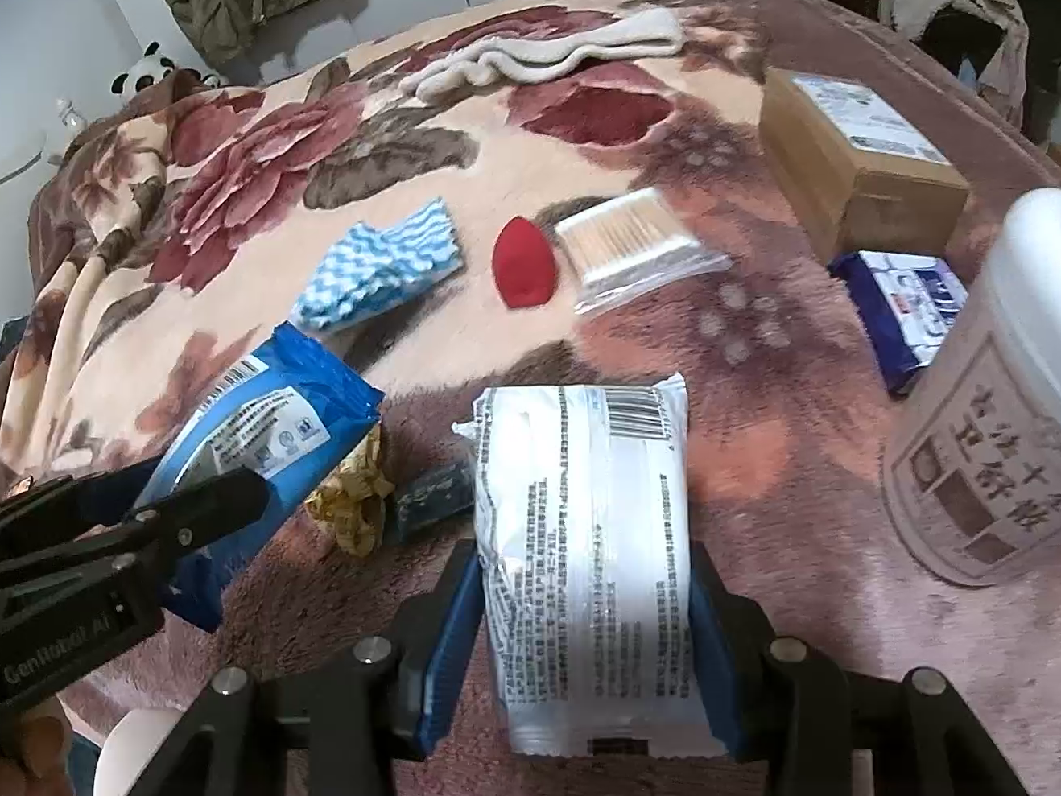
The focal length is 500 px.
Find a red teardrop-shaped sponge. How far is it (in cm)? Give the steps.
Position in the image: (524, 265)
Edges: (492, 272), (552, 252)
Apparent size = √((552 − 492)² + (272 − 252)²) = 63 px
Real size ≈ 3.8 cm
Distance = focal length × real size / apparent size = 500 × 3.8 / 63 = 30.2 cm
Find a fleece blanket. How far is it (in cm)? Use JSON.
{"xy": [211, 203], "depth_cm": 60.7}
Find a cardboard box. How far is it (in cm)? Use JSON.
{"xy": [864, 181], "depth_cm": 20.6}
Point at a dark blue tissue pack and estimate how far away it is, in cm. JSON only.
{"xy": [909, 301], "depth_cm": 21.6}
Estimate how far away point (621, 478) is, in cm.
10.7
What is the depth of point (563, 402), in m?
0.12
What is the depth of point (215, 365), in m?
0.35
